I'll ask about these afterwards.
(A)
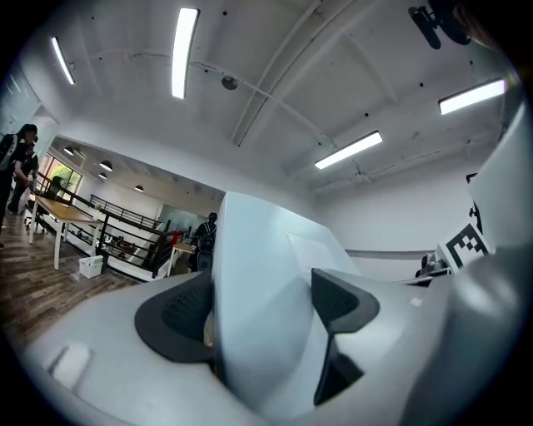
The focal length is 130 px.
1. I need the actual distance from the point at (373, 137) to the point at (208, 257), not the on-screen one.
about 3.56 meters
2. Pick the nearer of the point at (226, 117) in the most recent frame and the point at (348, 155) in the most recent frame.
the point at (348, 155) in the most recent frame
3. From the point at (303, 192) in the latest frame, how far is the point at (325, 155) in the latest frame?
about 1.41 meters
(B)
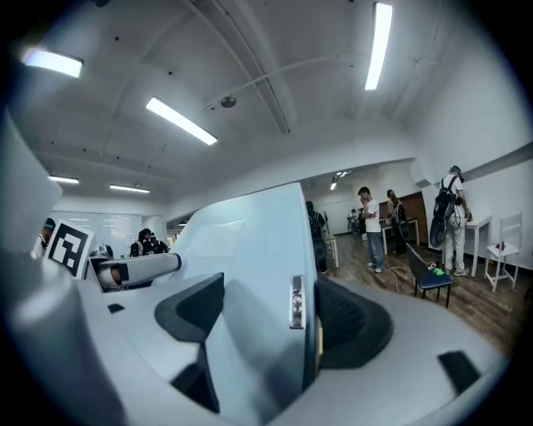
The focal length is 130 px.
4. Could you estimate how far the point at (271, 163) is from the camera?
about 2.98 meters
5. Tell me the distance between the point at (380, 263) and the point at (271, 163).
about 3.43 meters
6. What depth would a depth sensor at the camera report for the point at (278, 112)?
about 2.24 meters
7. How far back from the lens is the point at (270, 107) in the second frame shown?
about 2.10 meters
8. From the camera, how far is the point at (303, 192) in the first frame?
about 3.94 meters
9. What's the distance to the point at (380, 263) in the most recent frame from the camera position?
about 2.02 meters
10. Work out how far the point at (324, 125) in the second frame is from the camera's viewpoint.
about 2.54 meters
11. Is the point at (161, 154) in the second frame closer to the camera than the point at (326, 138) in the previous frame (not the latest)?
no
